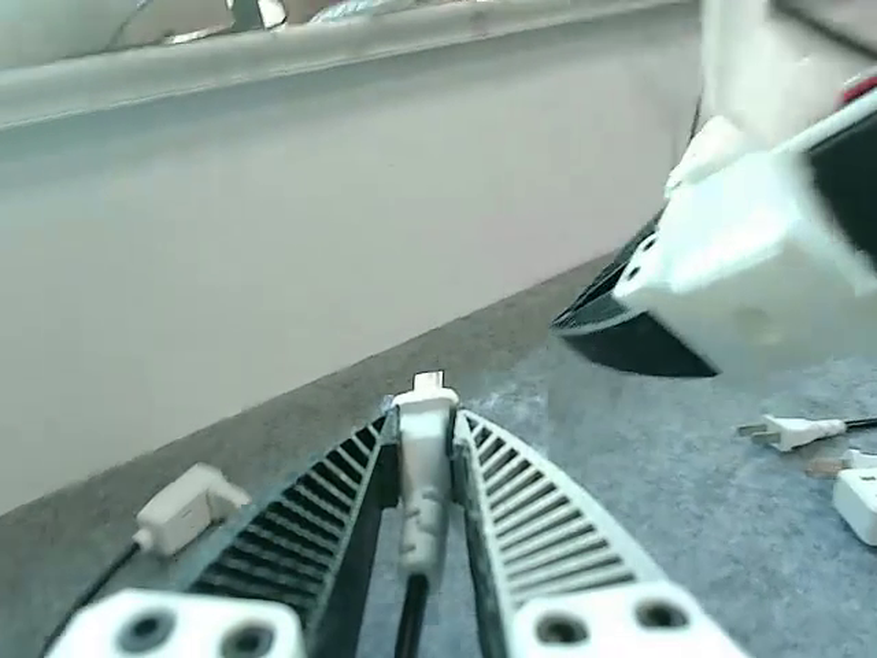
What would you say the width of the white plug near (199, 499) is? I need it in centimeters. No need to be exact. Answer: Maybe 3 centimeters.
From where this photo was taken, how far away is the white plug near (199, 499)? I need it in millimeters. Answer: That's 354 millimeters.
